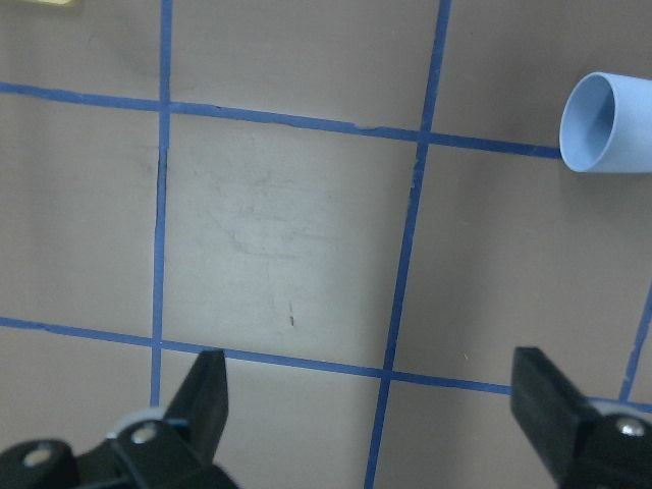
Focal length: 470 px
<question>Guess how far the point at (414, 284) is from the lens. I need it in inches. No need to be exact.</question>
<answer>Somewhere near 18 in.</answer>
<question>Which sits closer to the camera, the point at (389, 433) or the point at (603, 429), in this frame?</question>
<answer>The point at (603, 429) is in front.</answer>
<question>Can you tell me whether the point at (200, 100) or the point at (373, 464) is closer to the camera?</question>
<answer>Pretty sure it's the point at (200, 100).</answer>
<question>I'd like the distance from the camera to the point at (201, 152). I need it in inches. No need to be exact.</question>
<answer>The point at (201, 152) sits about 17 in away.</answer>
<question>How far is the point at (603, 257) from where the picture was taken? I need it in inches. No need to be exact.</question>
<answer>That's 17 in.</answer>
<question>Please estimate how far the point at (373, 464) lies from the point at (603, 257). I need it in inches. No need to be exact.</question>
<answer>Roughly 12 in.</answer>
